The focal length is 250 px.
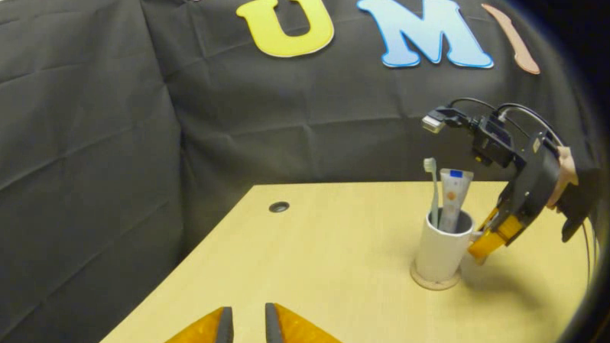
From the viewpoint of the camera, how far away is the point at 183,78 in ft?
2.684

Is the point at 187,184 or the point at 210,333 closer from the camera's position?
the point at 210,333

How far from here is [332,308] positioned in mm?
332

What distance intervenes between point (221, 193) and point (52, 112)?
0.738m

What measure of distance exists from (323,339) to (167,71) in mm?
1071

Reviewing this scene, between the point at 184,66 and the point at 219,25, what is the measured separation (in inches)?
9.19

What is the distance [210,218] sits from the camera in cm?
100.7

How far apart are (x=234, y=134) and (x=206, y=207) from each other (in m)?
0.397

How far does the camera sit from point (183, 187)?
96.0 cm

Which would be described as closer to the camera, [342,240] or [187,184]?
[342,240]

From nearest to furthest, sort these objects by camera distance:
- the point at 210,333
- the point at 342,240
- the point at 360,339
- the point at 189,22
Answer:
the point at 210,333, the point at 360,339, the point at 342,240, the point at 189,22

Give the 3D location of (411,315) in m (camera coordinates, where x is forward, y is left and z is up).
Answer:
(0.295, -0.187, -0.235)

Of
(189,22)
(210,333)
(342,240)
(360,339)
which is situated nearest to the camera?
(210,333)

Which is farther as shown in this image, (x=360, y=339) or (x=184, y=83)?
(x=184, y=83)

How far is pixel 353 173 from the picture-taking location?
0.832m

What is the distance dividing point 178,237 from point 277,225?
57.1cm

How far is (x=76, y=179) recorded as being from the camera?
478 mm

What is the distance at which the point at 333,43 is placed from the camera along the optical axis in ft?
2.292

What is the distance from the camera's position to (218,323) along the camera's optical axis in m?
0.096

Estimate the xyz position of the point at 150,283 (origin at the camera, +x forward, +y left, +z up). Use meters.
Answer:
(0.716, 0.586, -0.493)

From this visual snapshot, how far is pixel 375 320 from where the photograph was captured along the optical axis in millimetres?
296

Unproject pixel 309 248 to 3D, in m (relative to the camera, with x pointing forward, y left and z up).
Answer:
(0.500, -0.016, -0.184)

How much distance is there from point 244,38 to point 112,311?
1209 mm
